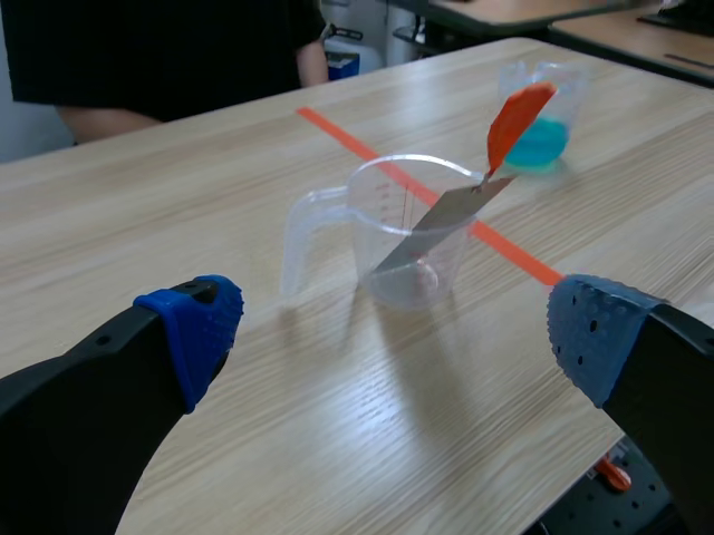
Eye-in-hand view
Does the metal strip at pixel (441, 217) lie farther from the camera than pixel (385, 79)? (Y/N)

N

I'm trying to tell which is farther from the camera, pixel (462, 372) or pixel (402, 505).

The more distant is pixel (462, 372).

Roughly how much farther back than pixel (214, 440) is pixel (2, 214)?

The gap is 16.8 cm.

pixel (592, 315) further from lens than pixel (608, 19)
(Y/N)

N

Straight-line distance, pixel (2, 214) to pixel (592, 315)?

The distance is about 52.1 cm.

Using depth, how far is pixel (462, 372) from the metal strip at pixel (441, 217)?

Close to 10.3 cm.

